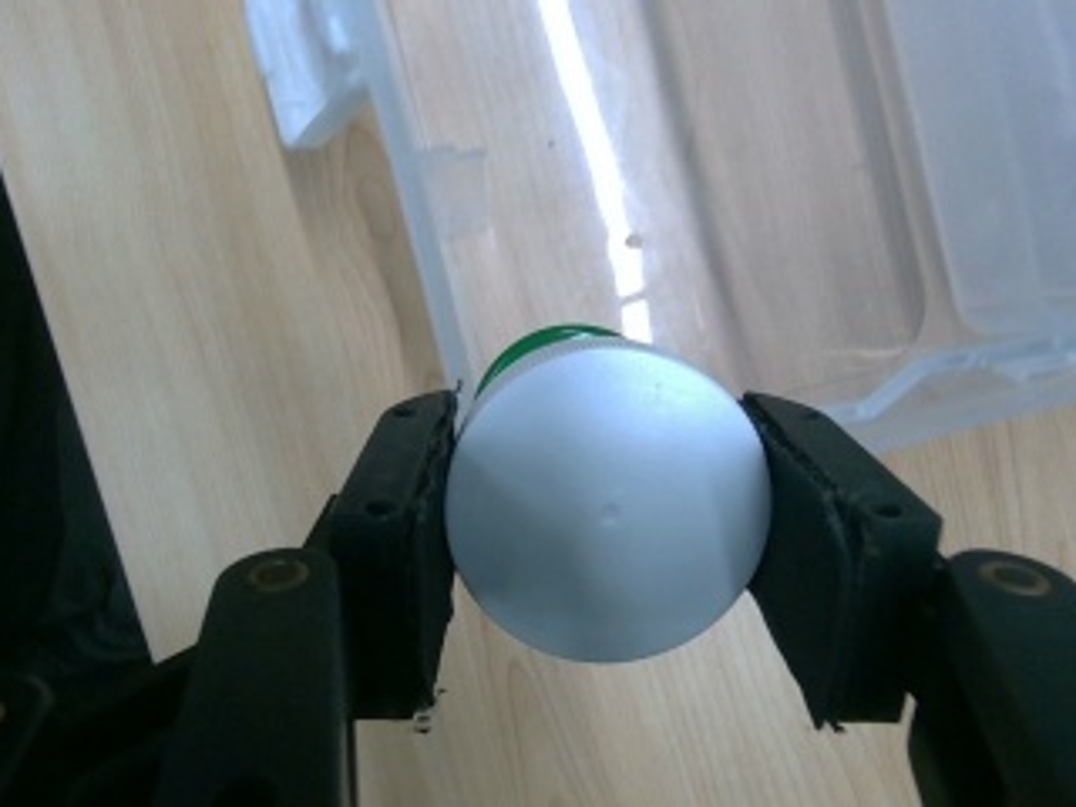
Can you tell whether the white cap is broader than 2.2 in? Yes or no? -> No
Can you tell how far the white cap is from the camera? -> Approximately 3 in
